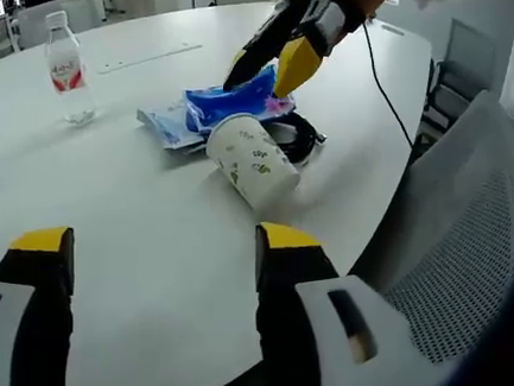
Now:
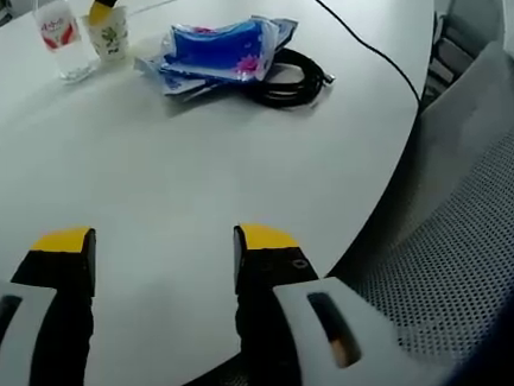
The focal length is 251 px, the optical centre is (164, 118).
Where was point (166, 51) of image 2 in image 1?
[168, 106]
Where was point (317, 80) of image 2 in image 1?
[310, 139]
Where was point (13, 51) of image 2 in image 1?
[19, 83]
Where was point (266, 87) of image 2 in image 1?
hidden
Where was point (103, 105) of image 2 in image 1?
[105, 151]
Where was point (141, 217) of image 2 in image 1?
[135, 261]
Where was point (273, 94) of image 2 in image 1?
hidden
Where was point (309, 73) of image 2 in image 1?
[302, 132]
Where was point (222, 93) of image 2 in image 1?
hidden
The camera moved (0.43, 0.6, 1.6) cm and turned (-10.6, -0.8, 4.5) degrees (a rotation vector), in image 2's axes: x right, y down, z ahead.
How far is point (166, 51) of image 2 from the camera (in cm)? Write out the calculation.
In image 1: (168, 106)
Lens distortion: small
Without the rotation = (168, 106) rotated by (10.6, 0.8, -4.5) degrees = (169, 58)
Parallax in y = 58 - 51 = 7 px, too small to triangulate
Depth ≈ 32.0 cm
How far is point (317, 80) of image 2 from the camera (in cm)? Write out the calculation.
In image 1: (310, 139)
Lens distortion: too large to triangulate
Depth ≈ 24.8 cm
